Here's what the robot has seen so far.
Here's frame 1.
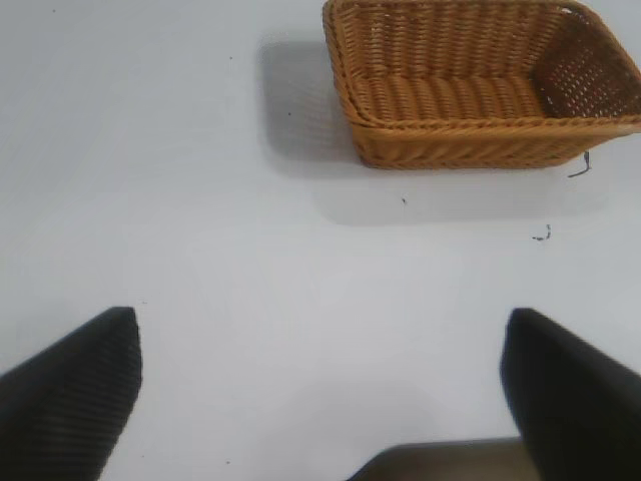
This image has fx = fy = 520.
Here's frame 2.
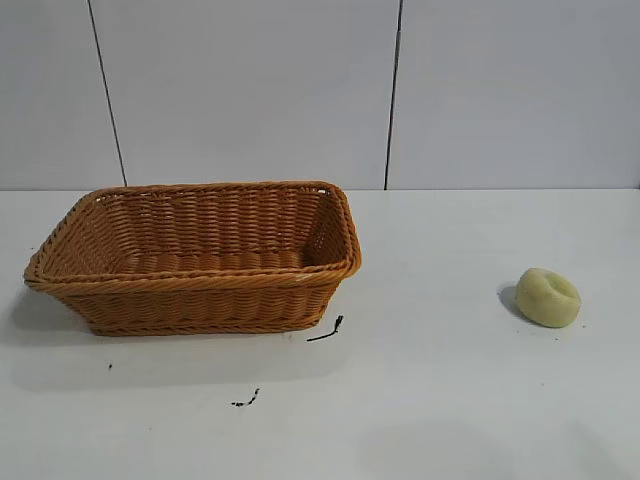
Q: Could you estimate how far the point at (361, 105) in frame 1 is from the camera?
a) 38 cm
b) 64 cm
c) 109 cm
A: a
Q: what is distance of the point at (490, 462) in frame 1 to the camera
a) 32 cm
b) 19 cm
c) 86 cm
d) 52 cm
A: a
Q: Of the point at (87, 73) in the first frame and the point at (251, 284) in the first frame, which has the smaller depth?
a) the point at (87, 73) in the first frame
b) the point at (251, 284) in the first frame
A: b
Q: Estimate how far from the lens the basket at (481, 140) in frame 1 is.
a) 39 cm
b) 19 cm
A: a
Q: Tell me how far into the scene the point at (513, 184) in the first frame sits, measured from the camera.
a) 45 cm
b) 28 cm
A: a
